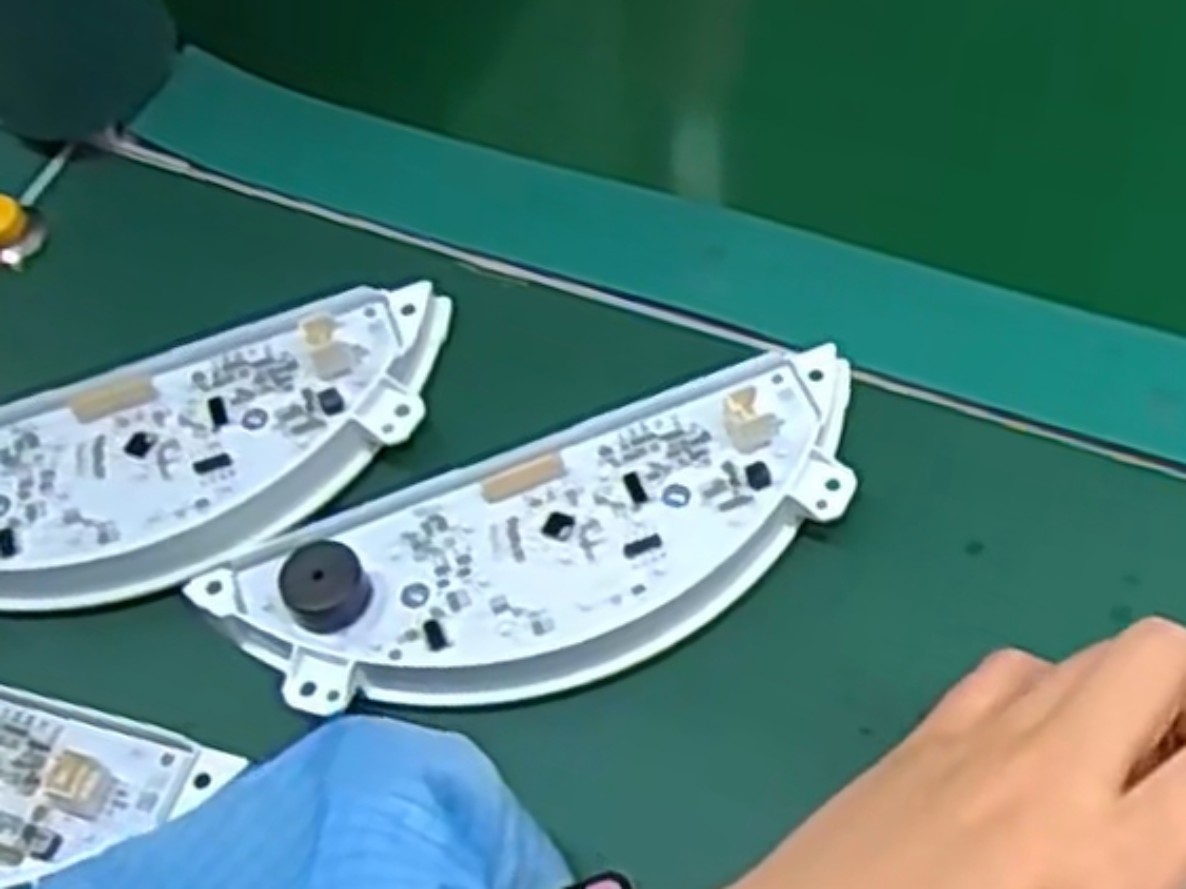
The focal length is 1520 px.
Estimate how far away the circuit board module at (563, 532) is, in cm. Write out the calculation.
Edges: (213, 625), (851, 384)
Physical size ≈ 17.8 cm
Size in the image = √((851 - 213)² + (625 - 384)²) = 682 px
Depth = focal length × physical size / size in the image = 1520 × 17.8 / 682 = 39.7 cm
